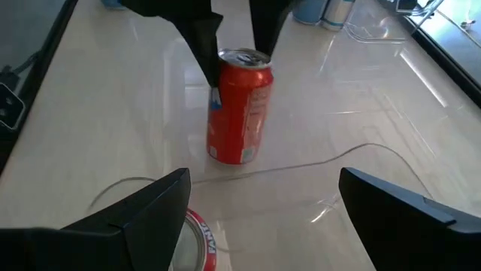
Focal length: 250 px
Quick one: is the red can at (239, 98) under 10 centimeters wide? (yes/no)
Yes

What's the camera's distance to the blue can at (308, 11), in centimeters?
Roughly 51.3 centimeters

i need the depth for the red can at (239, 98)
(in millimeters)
Roughly 231 millimeters

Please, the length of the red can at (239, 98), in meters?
Roughly 0.126 meters

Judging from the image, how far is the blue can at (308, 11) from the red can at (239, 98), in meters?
Roughly 0.389 meters

